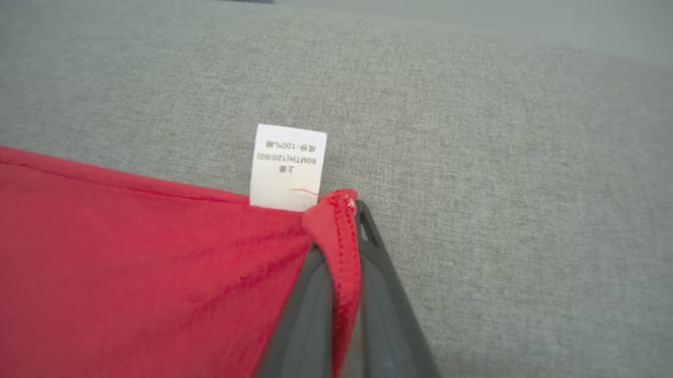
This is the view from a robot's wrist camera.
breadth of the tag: 1.1 in.
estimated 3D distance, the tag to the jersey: 2.8 in.
